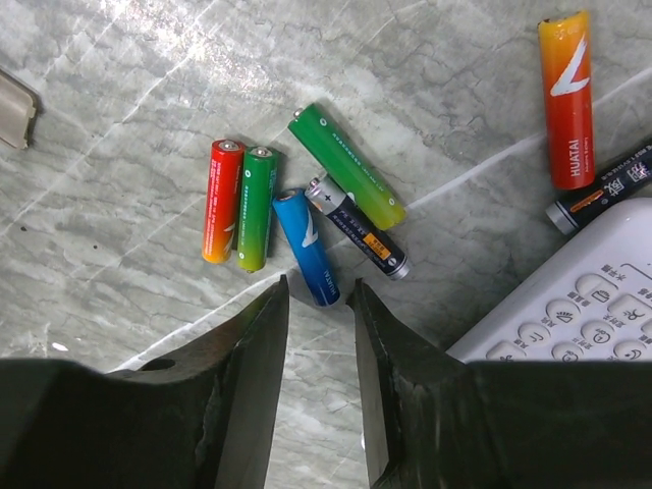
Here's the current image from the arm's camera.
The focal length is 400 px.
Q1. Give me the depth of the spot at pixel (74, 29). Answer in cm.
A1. 11.5 cm

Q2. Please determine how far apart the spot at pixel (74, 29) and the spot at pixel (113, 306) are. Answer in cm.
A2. 11.1 cm

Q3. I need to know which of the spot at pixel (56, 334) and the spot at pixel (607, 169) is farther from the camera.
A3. The spot at pixel (56, 334)

